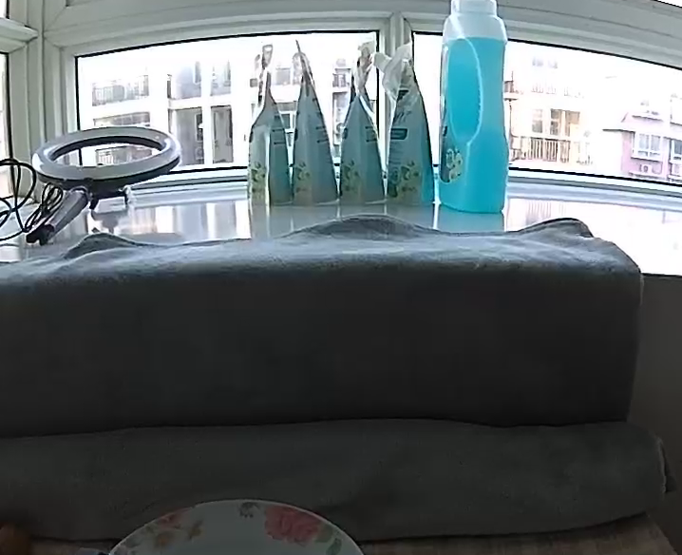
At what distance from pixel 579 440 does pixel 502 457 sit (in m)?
0.07

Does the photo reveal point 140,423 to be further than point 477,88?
No

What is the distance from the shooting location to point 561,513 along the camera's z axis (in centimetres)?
38.7

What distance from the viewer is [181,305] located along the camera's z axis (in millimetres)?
416

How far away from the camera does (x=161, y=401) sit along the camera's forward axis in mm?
430

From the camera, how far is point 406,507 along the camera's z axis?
39.9 centimetres

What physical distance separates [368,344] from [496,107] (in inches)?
15.66

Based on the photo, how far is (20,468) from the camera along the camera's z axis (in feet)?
1.30

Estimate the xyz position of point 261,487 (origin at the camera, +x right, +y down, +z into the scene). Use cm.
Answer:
(-5.9, 15.2, 40.9)

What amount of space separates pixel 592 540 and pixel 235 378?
299mm

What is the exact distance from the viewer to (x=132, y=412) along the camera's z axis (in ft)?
1.42

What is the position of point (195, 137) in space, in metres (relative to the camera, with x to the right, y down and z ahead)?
(-0.302, -0.302, 1.187)

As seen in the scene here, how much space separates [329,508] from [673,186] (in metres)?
1.16

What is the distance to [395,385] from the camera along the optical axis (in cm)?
43.1

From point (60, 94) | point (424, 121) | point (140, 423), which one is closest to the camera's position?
point (140, 423)

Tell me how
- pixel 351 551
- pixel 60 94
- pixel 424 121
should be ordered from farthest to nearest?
1. pixel 60 94
2. pixel 424 121
3. pixel 351 551

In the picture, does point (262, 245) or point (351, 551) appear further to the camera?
point (262, 245)

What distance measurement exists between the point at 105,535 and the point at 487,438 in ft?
1.00

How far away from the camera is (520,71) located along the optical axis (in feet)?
3.80

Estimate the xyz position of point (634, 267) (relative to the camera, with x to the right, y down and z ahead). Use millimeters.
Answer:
(225, -15, 414)

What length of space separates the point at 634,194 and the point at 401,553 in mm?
926

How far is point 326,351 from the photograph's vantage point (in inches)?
16.70
